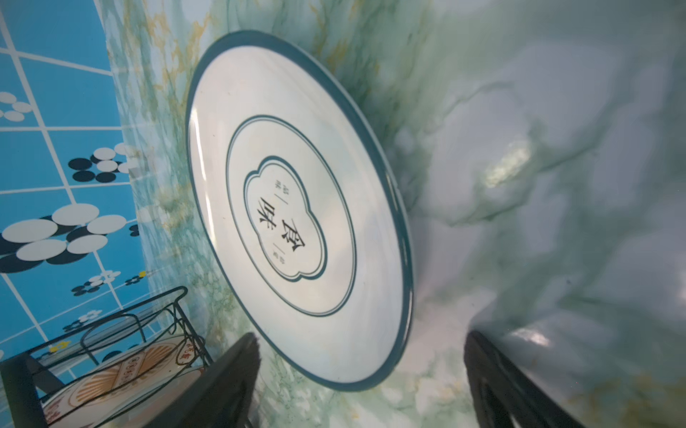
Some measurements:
Say whether the arm needs to shift left or right to align with the white plate seen at [301, 204].
left

Tell me the up/down offset of the white plate seen at [301, 204] relative to the end effector's line of sight in the wrist image. Measure in m.
0.032 up

Quick check: fingertips to the white plate seen at [301, 204], along the approach axis, how far in m? Digits only.
0.053

